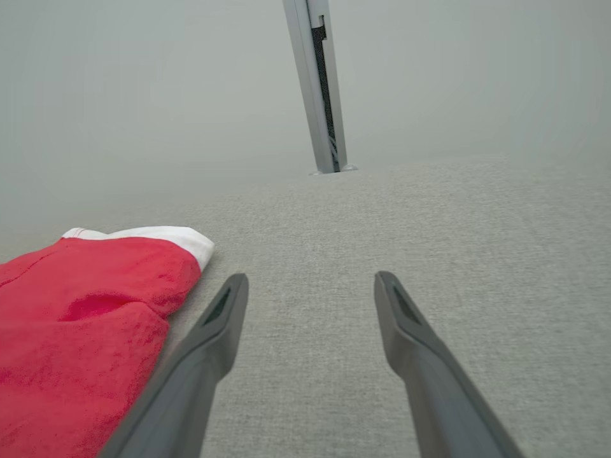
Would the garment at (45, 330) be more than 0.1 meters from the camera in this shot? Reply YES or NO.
YES
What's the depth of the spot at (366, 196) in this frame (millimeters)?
Around 310 millimeters
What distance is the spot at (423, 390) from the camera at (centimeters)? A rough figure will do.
Around 7 centimeters
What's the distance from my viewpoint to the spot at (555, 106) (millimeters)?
Around 562 millimeters
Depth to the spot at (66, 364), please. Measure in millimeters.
Around 151 millimeters
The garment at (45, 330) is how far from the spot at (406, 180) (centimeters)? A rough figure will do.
Around 31 centimeters
